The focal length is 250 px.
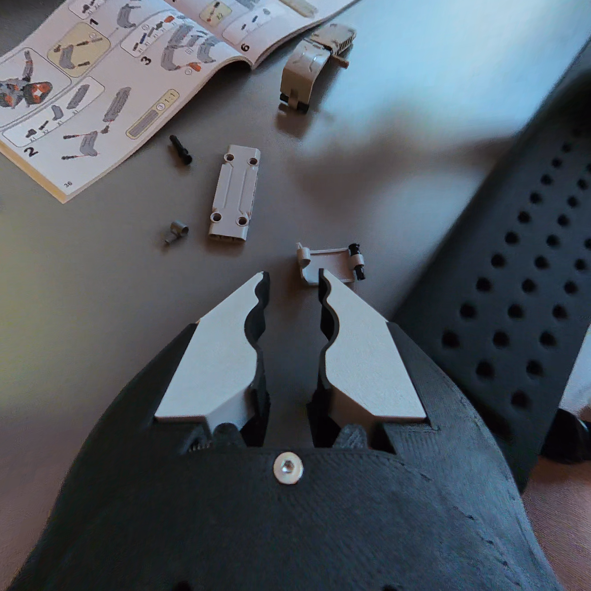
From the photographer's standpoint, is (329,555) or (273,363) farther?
(273,363)

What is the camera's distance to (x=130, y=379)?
0.433 feet

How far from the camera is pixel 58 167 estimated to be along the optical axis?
0.161 metres

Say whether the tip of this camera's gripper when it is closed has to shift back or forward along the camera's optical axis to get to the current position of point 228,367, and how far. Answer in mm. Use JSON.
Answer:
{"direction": "back", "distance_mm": 76}

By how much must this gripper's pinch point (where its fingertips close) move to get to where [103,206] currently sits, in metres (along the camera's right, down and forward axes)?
(-0.122, -0.042, 0.005)

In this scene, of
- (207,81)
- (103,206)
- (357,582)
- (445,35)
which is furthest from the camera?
(445,35)

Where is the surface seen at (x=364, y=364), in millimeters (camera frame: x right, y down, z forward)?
(21, 22, 77)

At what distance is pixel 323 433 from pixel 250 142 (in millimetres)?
203

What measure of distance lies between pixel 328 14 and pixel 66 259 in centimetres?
31.4

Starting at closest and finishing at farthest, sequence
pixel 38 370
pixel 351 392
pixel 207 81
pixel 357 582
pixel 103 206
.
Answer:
pixel 357 582, pixel 351 392, pixel 38 370, pixel 103 206, pixel 207 81

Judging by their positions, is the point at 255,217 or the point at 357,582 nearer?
the point at 357,582

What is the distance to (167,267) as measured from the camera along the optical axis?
0.497 feet

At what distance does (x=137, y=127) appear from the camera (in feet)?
0.568

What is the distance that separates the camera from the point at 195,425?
6.2 centimetres

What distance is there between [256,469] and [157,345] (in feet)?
0.369

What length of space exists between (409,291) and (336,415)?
0.392ft

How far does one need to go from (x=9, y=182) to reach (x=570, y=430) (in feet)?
1.229

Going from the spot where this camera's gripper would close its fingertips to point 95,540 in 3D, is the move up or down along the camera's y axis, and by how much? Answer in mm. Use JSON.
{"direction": "down", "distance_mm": 55}

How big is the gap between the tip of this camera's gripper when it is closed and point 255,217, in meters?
0.050

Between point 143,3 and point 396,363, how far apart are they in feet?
1.009

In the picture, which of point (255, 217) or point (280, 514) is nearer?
point (280, 514)

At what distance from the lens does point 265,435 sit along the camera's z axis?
132mm

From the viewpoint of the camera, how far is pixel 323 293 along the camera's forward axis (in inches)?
4.84

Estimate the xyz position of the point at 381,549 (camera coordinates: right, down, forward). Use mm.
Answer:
(14, 41, 40)

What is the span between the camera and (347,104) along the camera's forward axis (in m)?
0.211

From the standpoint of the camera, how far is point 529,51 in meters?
0.266

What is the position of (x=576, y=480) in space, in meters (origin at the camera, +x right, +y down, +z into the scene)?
(0.166, 0.109, 0.147)
